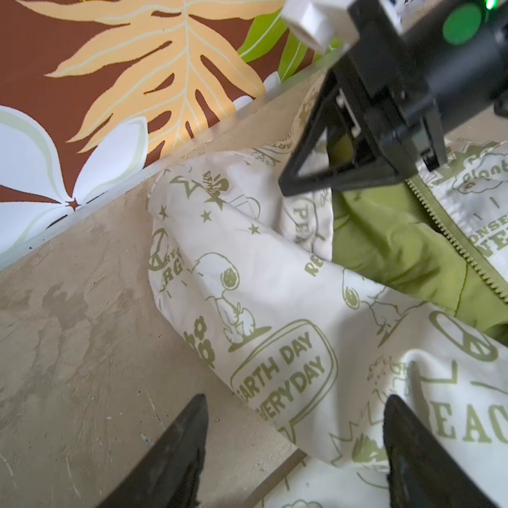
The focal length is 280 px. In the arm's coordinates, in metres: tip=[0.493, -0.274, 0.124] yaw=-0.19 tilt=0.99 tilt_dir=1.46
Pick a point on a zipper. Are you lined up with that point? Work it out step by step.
Zipper: at (422, 196)
Going straight down, the gripper lands at: (307, 415)
Gap right in the image ≈ 0.090 m
Gap up in the image ≈ 0.136 m
Image right, in the arm's axes = (cos(yaw), sin(yaw)) = (cos(-0.19), sin(-0.19)) = (0.982, -0.189)
Image up, in the arm's axes = (-sin(yaw), cos(yaw)) = (0.189, 0.982)
Move = gap right × image right + gap up × image up = 0.090 × (0.982, -0.189) + 0.136 × (0.189, 0.982) = (0.114, 0.117) m
Target = tip + move = (0.493, -0.274) + (0.114, 0.117) = (0.607, -0.157) m
Distance to move = √(0.114² + 0.117²) = 0.163 m
Lined up (within 0.02 m)? 0.163 ≥ 0.02, so no
